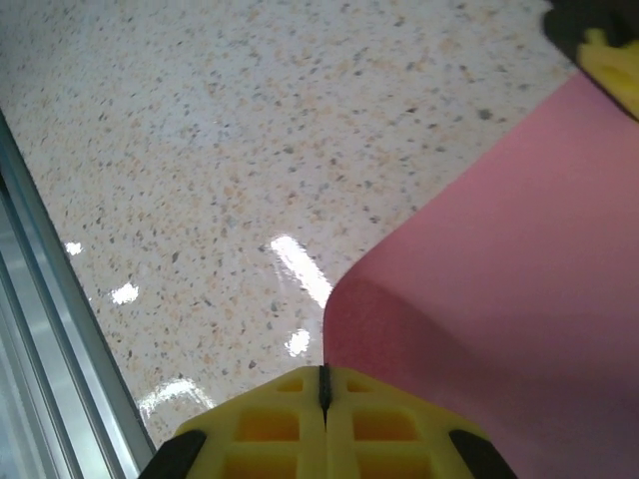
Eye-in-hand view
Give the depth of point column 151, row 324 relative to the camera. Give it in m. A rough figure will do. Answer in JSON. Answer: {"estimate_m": 0.18}
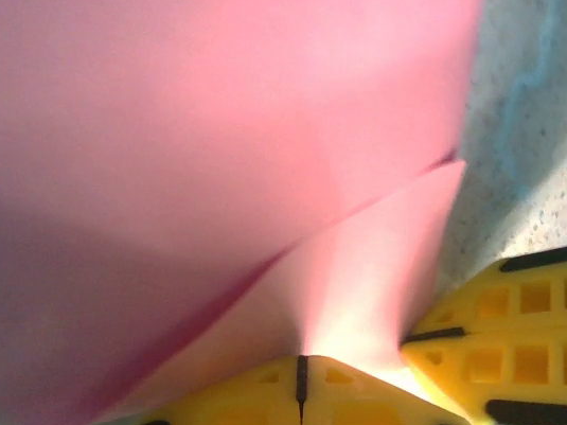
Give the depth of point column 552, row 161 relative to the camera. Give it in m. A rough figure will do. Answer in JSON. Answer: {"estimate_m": 0.15}
